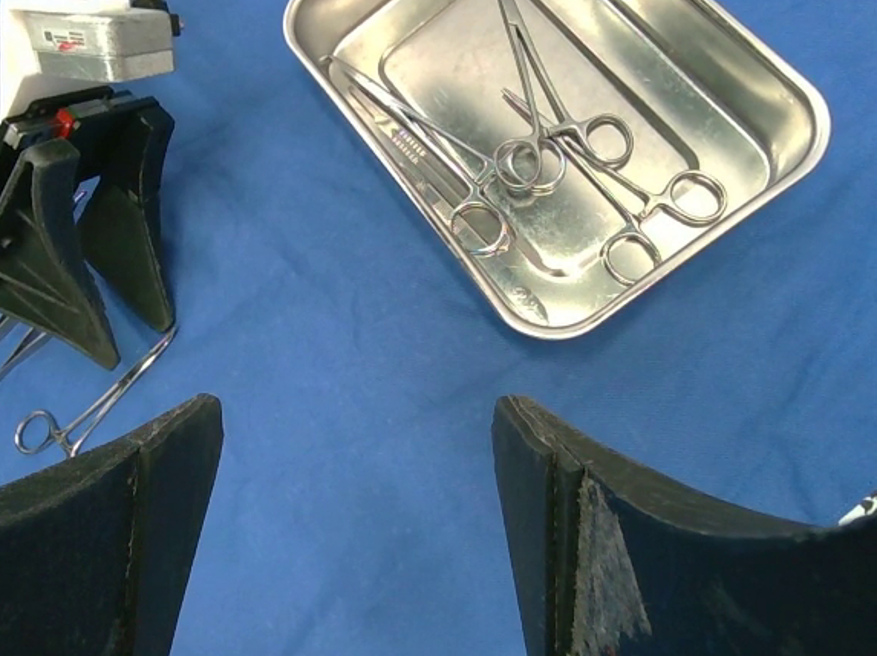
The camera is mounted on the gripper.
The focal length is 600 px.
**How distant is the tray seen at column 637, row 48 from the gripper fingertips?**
27.0 cm

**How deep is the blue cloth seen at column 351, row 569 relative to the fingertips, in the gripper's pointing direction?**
2.0 cm

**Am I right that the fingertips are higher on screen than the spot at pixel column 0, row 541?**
yes

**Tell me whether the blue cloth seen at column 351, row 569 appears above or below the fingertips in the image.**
below

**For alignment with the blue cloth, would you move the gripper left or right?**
left

